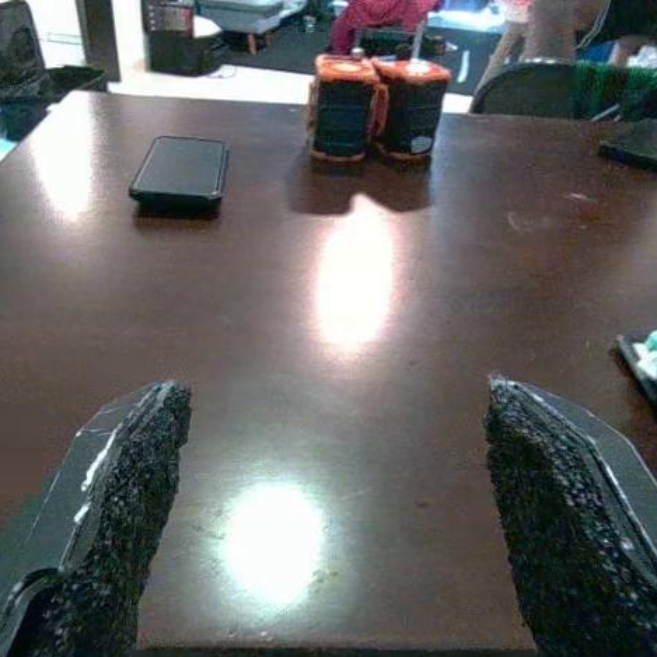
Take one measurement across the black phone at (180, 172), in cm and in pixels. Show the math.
Actual size ≈ 7.2 cm
Edge pixels: (139, 170), (224, 176)
Size in the image = √((224 − 139)² + (176 − 170)²) = 85 px
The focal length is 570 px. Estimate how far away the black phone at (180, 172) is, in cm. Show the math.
Depth = focal length × actual size / size in the image = 570 × 7.2 / 85 = 48.3 cm
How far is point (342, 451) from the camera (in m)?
0.261
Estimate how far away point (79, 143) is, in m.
0.571
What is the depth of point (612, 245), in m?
0.452
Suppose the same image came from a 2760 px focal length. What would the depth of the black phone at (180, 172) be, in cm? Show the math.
Depth = focal length × actual size / size in the image = 2760 × 7.2 / 85 = 233.8 cm
